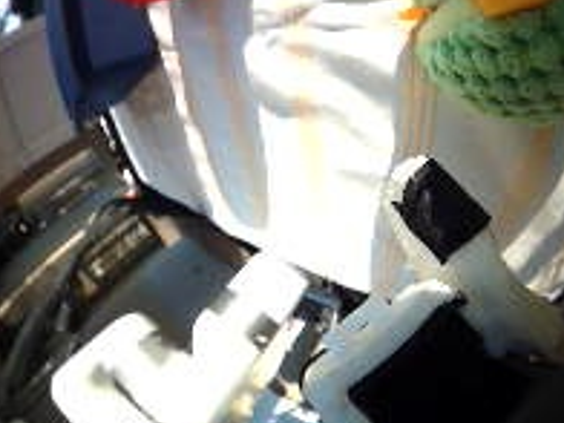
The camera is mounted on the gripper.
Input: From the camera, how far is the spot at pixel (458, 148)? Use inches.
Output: 3.3
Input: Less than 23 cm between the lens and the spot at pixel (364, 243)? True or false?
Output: true
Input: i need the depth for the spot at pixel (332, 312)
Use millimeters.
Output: 517
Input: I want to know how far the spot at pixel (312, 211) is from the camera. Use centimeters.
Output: 18.2
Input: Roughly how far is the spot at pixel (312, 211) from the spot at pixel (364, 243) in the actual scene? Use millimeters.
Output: 49
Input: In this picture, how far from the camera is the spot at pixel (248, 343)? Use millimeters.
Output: 258
